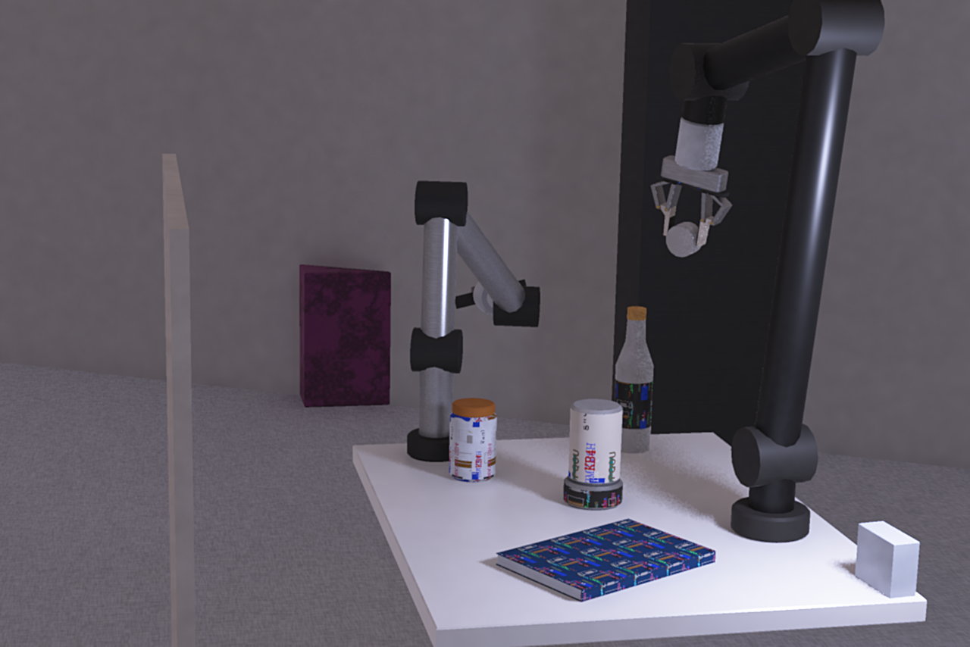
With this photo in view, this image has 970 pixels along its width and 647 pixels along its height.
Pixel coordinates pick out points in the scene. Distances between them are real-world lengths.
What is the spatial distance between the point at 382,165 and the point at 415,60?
0.353 m

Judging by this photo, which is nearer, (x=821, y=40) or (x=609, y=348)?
(x=821, y=40)

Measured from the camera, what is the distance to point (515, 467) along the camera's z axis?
2.486 meters

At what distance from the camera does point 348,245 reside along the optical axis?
5228 millimetres

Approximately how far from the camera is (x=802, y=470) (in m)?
2.169

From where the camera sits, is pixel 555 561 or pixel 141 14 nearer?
pixel 555 561

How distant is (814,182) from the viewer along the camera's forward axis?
2034 mm

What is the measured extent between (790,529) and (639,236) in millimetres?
1506

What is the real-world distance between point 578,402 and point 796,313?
36.7 centimetres

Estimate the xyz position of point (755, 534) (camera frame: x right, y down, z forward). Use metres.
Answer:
(0.364, 0.284, 2.167)

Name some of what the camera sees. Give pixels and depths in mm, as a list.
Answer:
- can (595,442): 2269 mm
- jar (473,440): 2387 mm

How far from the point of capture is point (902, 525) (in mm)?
4177

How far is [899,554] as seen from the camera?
1963 millimetres

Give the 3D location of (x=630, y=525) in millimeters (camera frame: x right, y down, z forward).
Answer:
(196, 273, 2177)

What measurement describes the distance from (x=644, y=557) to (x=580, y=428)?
275 mm

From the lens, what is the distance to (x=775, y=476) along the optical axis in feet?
7.076

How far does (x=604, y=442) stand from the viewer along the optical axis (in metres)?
2.271
